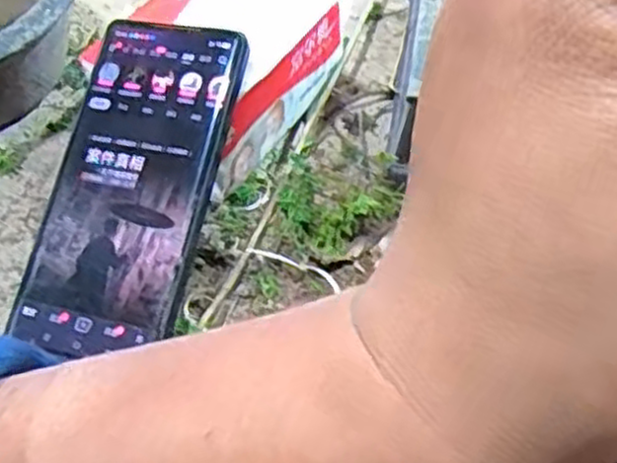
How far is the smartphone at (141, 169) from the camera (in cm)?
36.0
